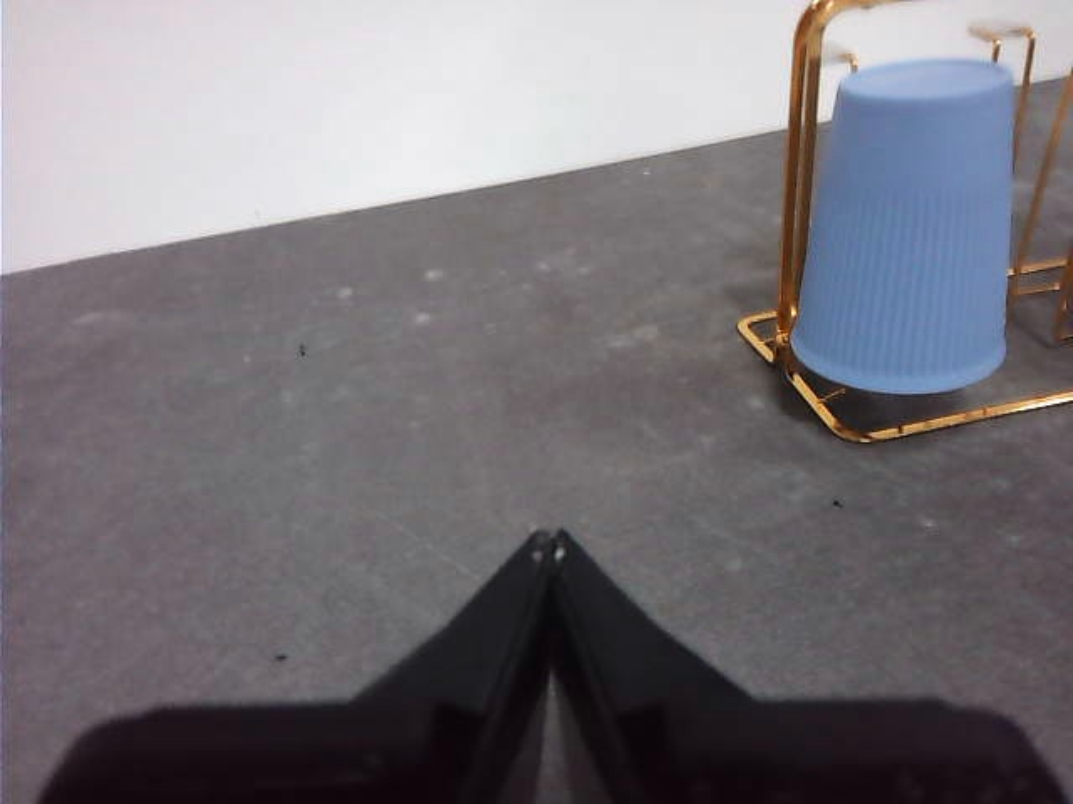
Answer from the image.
Can you tell how far the blue cup is from the camera? Give it in centimetres. Number only.
Answer:
27.6
What length does the blue cup have? Give it in centimetres. Number only.
Answer:
12.0
